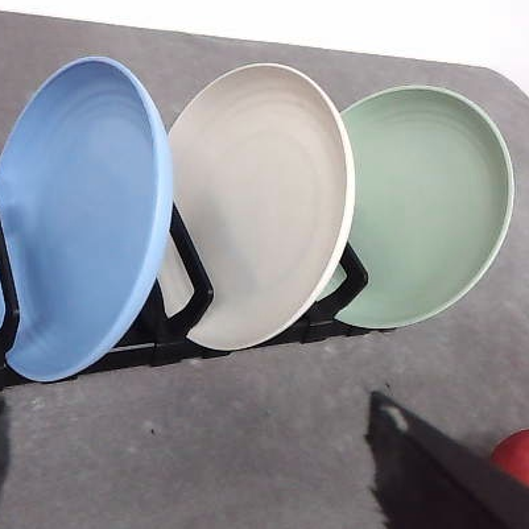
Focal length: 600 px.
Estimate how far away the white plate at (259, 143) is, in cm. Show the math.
Actual size ≈ 19.1 cm
Edges: (253, 64), (279, 331)
Size in pixels = √((279 − 253)² + (331 − 64)²) = 268 px
Depth = focal length × actual size / size in pixels = 600 × 19.1 / 268 = 42.8 cm
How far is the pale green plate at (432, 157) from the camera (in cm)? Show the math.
Actual size ≈ 18.6 cm
Edges: (424, 318), (428, 87)
Size in pixels = √((428 − 424)² + (318 − 87)²) = 231 px
Depth = focal length × actual size / size in pixels = 600 × 18.6 / 231 = 48.3 cm
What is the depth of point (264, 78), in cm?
42.4
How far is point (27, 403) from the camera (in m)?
0.401
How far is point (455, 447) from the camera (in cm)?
10.5
